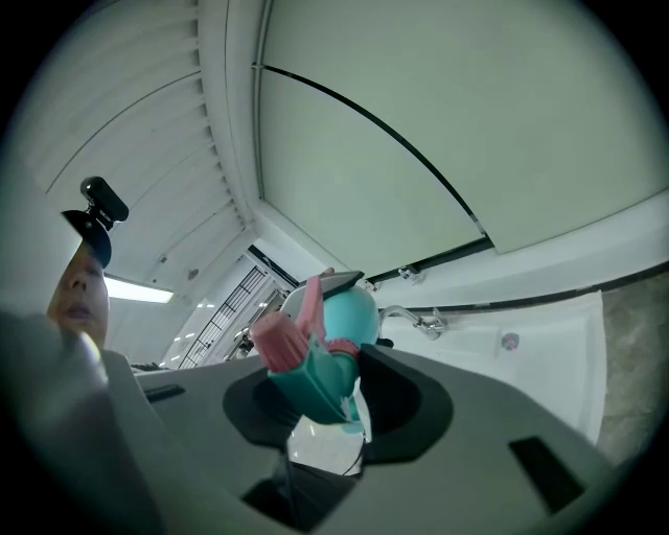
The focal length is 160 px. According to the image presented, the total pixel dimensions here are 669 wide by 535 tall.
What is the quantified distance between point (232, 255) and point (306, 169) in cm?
262.1

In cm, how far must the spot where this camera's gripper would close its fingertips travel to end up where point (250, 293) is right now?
861.2

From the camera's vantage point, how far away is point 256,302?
25.067 ft

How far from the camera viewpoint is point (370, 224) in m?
1.461

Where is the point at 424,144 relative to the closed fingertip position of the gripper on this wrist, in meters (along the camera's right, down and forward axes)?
(0.486, -0.729, 0.564)

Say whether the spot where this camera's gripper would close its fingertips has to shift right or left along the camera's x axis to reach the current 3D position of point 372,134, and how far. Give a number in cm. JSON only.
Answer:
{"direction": "right", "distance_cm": 22.4}

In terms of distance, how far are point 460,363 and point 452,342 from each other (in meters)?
0.079

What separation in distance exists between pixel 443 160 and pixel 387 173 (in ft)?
1.261

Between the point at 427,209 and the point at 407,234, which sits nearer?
the point at 427,209

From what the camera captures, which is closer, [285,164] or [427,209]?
[427,209]

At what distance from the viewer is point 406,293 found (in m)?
1.548

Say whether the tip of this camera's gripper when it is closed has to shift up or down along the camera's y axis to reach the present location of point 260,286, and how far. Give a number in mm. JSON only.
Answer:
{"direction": "down", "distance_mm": 925}

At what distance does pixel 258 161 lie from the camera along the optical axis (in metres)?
1.547

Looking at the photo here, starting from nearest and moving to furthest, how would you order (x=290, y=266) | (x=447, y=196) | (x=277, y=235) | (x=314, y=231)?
(x=447, y=196)
(x=314, y=231)
(x=277, y=235)
(x=290, y=266)

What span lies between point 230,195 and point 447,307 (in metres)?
2.983

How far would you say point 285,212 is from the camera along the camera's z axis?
7.251 feet

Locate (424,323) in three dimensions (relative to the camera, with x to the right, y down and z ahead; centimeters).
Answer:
(30.5, 19.5, 49.4)

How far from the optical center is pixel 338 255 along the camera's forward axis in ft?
7.717

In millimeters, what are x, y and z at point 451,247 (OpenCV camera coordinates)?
(911, -166, 1104)

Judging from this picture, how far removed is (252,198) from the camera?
6.970ft

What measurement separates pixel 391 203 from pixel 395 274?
3.295 ft

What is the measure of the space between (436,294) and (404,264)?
1.778 feet

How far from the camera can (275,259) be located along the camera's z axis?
4181mm

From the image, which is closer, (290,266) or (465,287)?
(465,287)

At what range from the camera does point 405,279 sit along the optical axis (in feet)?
5.545

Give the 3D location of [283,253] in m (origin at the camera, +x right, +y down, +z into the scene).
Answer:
(-1.121, -0.299, 3.189)

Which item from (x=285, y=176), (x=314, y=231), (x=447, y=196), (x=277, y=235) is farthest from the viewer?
(x=277, y=235)
